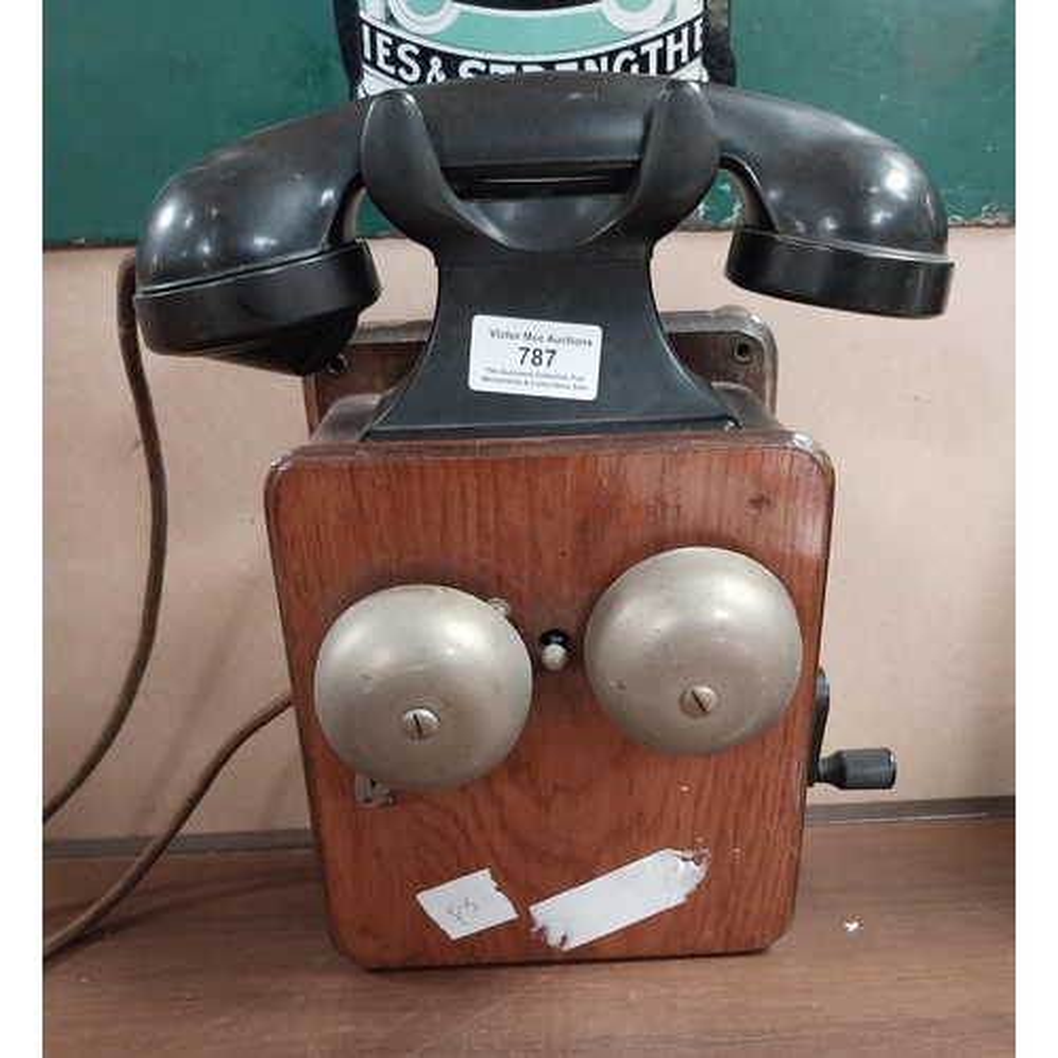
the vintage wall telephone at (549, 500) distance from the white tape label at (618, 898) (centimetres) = 13.8
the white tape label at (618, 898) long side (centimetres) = 5.9
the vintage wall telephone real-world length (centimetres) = 25.1
